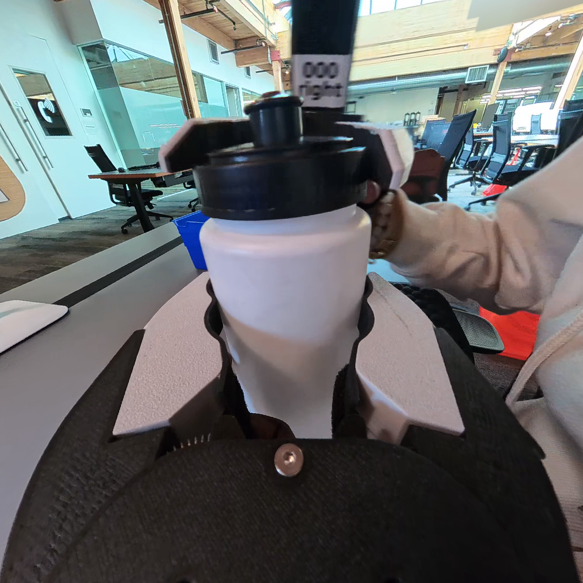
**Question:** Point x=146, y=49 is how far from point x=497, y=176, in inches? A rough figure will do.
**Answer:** 238 inches

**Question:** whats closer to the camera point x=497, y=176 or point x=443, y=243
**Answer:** Point x=443, y=243

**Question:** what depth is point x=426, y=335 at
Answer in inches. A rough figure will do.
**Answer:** 3 inches

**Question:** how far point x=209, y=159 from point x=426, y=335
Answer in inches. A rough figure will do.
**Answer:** 4 inches

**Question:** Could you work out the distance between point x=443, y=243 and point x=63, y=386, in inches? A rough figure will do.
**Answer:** 18 inches

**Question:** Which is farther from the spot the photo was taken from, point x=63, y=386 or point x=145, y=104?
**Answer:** Point x=145, y=104

